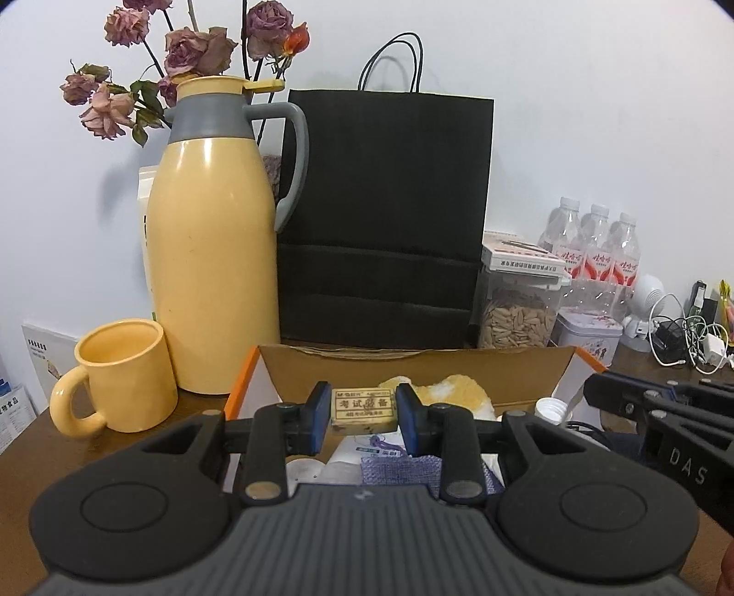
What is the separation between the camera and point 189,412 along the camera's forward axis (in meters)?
0.287

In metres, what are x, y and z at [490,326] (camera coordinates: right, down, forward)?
(0.159, 0.026, 0.414)

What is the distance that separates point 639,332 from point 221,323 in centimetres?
64.5

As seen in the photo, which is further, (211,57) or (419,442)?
(211,57)

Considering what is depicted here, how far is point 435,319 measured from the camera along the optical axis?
1.380ft

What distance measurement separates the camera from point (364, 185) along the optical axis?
386 mm

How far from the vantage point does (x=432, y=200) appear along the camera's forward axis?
37.7 centimetres

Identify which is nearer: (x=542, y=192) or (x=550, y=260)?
(x=550, y=260)

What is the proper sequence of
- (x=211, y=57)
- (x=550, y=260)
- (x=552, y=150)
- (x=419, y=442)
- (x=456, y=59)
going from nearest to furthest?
(x=419, y=442) → (x=211, y=57) → (x=550, y=260) → (x=456, y=59) → (x=552, y=150)

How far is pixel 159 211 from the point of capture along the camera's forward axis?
258 mm

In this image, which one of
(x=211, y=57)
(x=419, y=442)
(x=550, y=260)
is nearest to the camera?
(x=419, y=442)

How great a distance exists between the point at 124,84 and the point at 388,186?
56.2 centimetres

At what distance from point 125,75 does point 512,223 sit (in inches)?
29.66

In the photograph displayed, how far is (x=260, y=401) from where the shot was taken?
0.823 feet

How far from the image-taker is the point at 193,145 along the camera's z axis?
25.2 centimetres

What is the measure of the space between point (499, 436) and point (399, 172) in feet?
1.122

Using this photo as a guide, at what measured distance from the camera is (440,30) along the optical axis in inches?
14.99

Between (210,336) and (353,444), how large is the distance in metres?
0.171

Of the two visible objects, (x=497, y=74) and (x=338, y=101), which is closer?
(x=338, y=101)

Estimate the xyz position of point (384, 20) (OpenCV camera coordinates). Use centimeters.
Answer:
(3.0, -42.9, 38.1)

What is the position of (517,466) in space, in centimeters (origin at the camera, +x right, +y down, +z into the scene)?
(3.8, 4.0, 7.2)

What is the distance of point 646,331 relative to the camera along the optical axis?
1.513 ft

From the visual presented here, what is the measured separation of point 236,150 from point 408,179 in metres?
0.196
